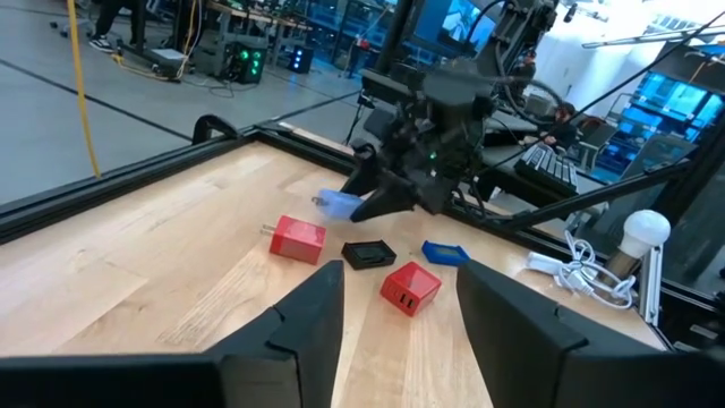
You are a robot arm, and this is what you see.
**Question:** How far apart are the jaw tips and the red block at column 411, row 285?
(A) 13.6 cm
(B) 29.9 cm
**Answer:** B

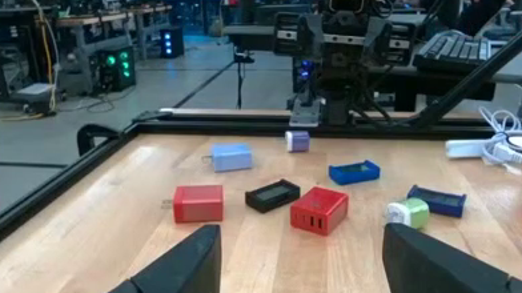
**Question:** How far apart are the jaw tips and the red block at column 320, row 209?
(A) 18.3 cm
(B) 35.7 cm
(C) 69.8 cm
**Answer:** B

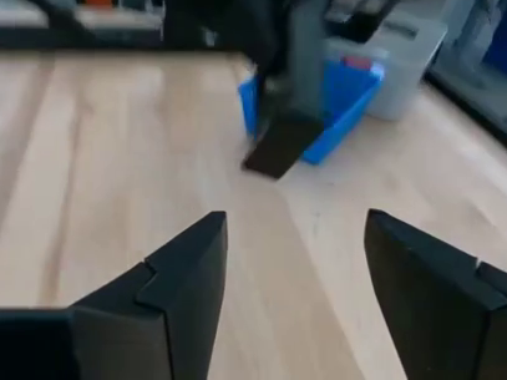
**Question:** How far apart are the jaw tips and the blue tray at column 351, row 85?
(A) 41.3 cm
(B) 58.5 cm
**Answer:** A

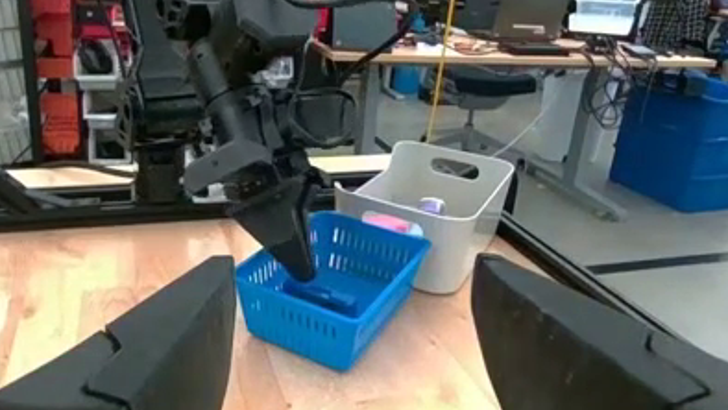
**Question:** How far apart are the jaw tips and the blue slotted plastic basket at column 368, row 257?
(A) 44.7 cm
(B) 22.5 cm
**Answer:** A

